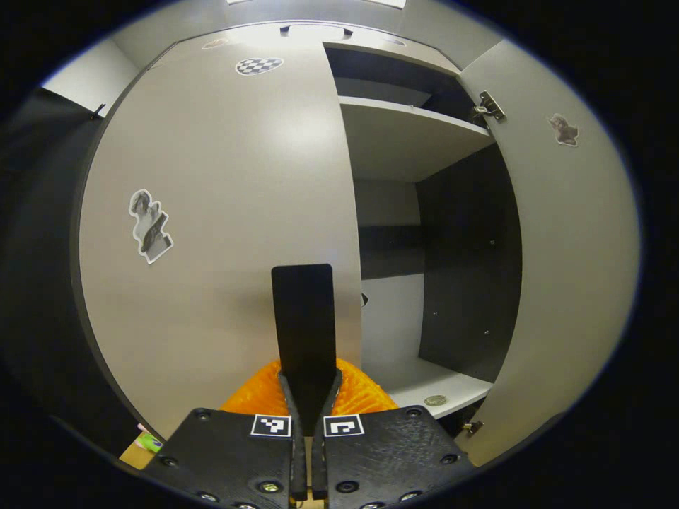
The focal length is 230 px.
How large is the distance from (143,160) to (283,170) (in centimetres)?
12.3

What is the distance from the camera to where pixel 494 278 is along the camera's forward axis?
27.3 cm

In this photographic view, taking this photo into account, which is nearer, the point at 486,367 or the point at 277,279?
the point at 277,279

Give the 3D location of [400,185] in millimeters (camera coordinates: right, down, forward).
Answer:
(141, -175, 476)

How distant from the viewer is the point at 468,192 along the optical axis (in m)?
0.313

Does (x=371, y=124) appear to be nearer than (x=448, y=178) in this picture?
Yes

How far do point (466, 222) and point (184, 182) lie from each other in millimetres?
381

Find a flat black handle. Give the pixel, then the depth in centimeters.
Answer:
[303,322], 11.2 centimeters

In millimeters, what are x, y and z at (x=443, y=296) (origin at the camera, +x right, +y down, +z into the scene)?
(207, 92, 406)

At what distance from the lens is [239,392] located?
0.085 metres

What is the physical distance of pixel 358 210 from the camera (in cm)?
45.8

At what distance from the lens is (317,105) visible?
0.495ft

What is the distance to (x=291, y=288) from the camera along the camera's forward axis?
0.364ft

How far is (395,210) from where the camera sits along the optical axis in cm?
47.5

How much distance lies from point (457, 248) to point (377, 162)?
0.218 m

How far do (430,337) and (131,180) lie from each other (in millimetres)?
568

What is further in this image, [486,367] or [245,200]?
[486,367]

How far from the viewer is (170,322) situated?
0.398ft
